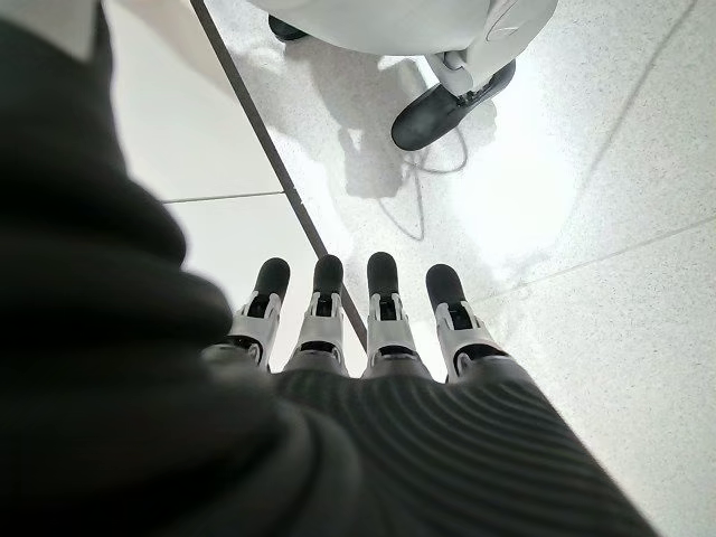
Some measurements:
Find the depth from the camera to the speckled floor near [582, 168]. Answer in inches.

18.8 in or so.

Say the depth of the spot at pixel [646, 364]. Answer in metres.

Its depth is about 0.497 m.

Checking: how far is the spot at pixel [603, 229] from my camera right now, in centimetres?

Somewhere near 48.4 cm.

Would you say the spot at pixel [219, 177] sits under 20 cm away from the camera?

no

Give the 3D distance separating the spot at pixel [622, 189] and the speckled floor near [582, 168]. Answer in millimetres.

They're about 61 mm apart.

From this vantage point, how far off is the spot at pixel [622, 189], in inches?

It's roughly 18.3 in from the lens.

